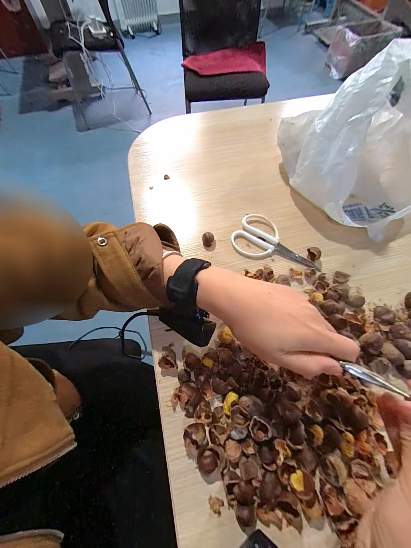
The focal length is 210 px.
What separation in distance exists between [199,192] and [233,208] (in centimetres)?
7.4

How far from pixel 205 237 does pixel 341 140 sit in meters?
0.241

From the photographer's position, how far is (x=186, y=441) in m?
0.235

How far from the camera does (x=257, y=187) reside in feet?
1.366

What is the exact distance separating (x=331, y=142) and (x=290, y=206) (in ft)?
0.361

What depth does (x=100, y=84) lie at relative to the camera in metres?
1.615

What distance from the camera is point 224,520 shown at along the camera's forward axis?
21.4 centimetres

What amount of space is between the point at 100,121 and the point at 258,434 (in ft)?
7.107

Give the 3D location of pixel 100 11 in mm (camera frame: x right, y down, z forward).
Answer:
(-673, -1683, 1369)

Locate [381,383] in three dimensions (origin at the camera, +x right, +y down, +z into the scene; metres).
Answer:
(0.148, 0.091, 0.179)

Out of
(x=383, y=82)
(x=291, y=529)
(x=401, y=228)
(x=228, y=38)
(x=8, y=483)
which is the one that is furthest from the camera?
(x=228, y=38)

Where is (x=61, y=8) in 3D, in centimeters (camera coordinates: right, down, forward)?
(-101.7, -187.8, 150.7)

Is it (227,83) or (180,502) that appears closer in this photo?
(180,502)

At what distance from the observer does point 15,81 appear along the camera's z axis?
1.787m

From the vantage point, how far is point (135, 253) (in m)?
0.260

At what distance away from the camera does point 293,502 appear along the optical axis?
210mm

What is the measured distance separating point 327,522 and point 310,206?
414mm

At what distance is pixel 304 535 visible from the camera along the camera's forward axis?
21.0cm

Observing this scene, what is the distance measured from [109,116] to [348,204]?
1.948 metres

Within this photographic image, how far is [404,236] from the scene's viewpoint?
36.2cm

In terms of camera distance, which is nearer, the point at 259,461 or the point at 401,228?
the point at 259,461

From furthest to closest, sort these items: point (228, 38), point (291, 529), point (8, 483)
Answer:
1. point (228, 38)
2. point (291, 529)
3. point (8, 483)

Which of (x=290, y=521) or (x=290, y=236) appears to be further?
(x=290, y=236)
